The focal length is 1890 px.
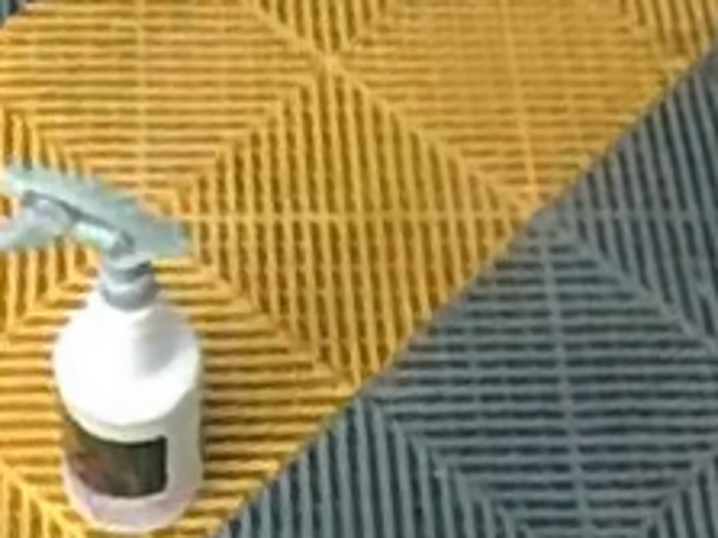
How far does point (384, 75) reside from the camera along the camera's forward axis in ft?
4.524

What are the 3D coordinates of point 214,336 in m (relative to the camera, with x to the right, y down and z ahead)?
(-0.096, 0.044, 1.248)

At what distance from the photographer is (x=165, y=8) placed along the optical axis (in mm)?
1403

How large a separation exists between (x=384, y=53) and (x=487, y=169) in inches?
4.87

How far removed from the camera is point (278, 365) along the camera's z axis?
1.240 metres

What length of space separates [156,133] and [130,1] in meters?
0.125

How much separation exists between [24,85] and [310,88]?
207mm

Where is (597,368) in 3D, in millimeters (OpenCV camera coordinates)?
(159, 66, 1271)

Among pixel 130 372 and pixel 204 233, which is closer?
pixel 130 372

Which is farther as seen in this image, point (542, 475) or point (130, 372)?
point (542, 475)

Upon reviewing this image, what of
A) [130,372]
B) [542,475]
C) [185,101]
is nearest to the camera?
[130,372]

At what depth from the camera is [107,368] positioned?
41.38 inches

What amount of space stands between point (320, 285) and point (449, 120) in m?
0.172

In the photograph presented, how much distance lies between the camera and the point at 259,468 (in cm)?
120.5

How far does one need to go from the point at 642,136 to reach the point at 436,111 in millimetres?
150

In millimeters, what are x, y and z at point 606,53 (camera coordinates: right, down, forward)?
(185, -161, 1409)

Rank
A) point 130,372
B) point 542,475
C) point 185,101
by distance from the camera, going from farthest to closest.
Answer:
1. point 185,101
2. point 542,475
3. point 130,372

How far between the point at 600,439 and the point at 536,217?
170 mm

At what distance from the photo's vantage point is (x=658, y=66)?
1.404 metres

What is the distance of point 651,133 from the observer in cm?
137.3

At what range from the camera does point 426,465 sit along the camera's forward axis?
121.2 cm

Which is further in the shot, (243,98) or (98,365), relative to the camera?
(243,98)

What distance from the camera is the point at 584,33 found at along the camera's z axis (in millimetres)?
1417
